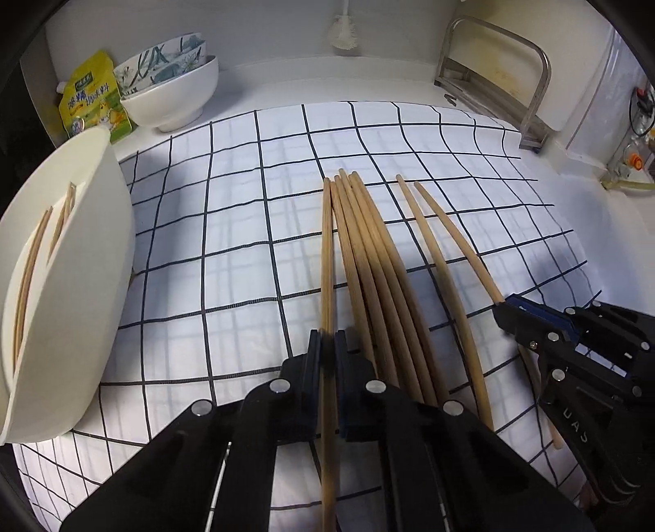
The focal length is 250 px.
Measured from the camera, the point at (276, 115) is 20.3 cm away.
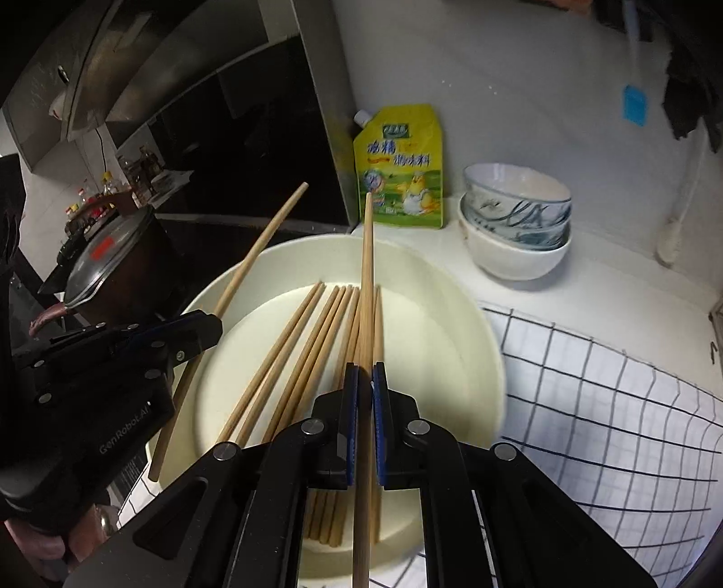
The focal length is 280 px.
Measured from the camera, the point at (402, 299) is 27.2 cm away.
